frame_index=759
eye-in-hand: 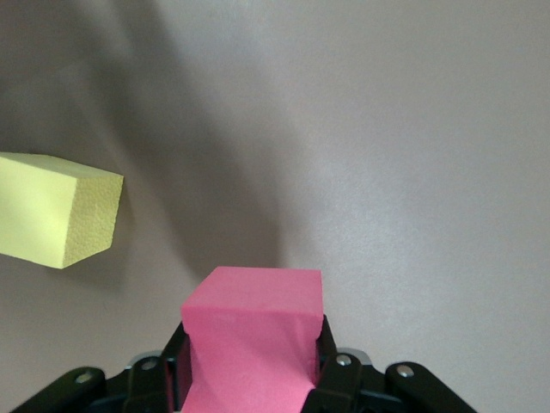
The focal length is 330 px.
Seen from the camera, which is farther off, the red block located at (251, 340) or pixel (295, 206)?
Pixel (295, 206), I'd say.
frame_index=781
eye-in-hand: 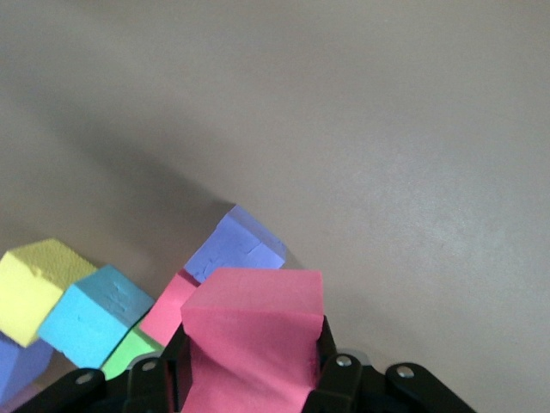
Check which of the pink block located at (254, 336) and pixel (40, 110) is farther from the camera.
Pixel (40, 110).
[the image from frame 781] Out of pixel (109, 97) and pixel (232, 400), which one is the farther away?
Pixel (109, 97) is further.
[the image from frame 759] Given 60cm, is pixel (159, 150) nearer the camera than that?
Yes
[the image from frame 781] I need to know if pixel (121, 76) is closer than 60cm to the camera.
Yes
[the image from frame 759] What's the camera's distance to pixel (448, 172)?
Roughly 24.7cm.
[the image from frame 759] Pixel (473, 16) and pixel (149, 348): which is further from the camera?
Pixel (149, 348) is the farther one.
